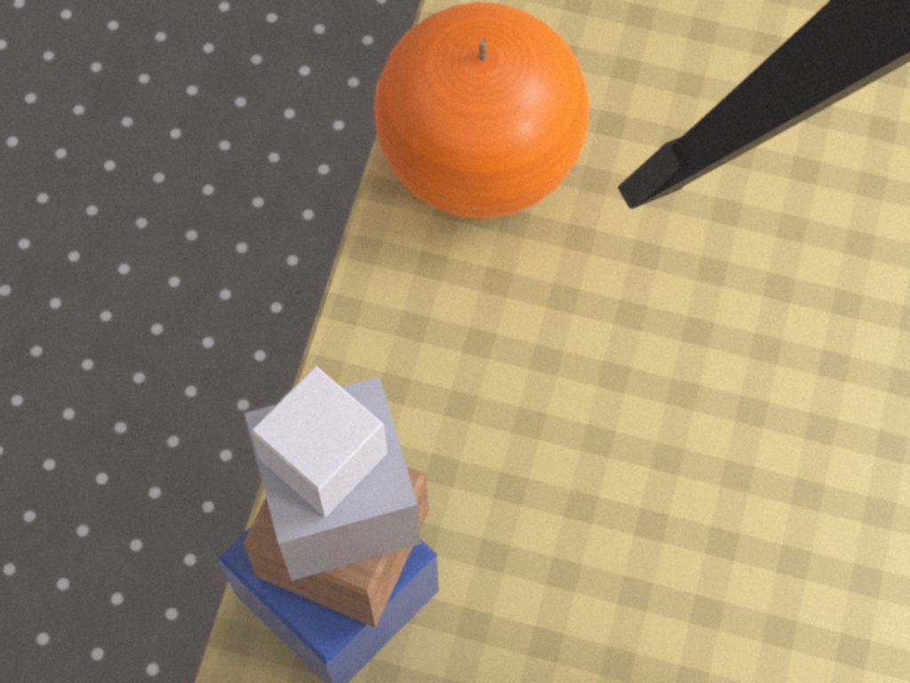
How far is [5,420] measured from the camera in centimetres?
147.6

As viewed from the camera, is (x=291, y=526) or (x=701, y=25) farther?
(x=701, y=25)

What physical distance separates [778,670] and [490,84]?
217mm

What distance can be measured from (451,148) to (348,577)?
0.162 metres

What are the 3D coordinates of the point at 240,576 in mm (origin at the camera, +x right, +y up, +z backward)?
(-67, -73, -541)

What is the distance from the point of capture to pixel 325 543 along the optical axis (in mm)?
475

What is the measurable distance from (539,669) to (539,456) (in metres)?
0.074

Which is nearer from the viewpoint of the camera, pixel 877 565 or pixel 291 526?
pixel 291 526

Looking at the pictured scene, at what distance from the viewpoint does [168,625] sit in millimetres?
1407

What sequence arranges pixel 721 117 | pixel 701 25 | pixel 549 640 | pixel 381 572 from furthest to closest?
pixel 701 25, pixel 549 640, pixel 381 572, pixel 721 117

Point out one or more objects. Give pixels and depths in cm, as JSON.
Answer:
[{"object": "cube", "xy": [320, 441], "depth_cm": 44.8}]

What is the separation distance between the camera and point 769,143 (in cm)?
65.3

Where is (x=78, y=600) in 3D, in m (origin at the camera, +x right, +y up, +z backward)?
(-0.306, -0.211, -1.416)

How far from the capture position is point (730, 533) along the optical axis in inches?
23.43

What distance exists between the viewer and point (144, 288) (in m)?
1.522

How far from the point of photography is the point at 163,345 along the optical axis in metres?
1.501

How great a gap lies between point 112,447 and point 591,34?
0.889 metres

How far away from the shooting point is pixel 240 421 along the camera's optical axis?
147.4 cm
